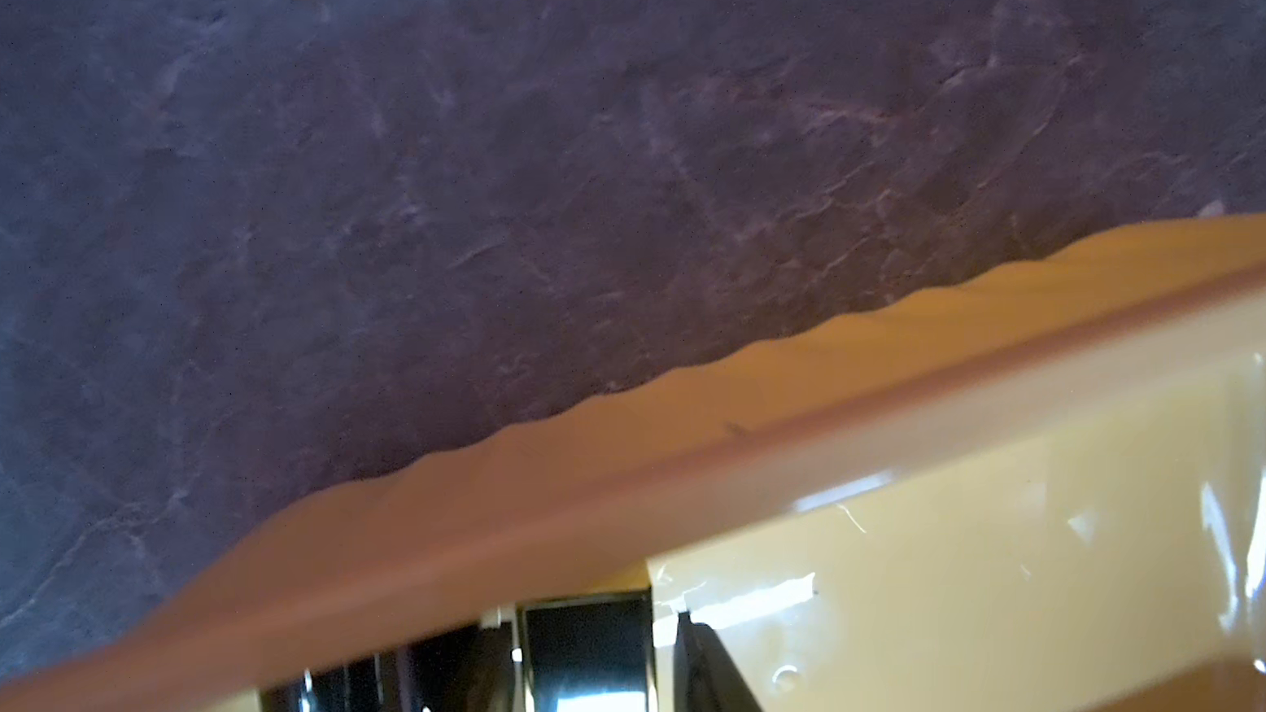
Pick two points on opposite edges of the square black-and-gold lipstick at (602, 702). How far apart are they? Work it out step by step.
True span ≈ 2.3 cm
Edge pixels: (522, 707), (659, 699)
Apparent span = √((659 - 522)² + (707 - 699)²) = 137 px
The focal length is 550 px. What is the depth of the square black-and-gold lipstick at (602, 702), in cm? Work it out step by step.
Distance = focal length × true span / apparent span = 550 × 2.3 / 137 = 9.2 cm
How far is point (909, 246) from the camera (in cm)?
10.7
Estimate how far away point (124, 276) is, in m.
0.099
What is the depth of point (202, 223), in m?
0.098
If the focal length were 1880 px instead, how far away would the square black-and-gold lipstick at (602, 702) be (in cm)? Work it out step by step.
Distance = focal length × true span / apparent span = 1880 × 2.3 / 137 = 31.6 cm
